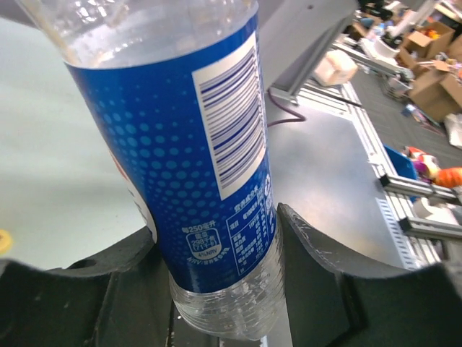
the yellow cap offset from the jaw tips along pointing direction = 71 mm
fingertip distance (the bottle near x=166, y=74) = 101 mm
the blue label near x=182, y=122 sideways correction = 10 mm left
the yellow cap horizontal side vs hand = left
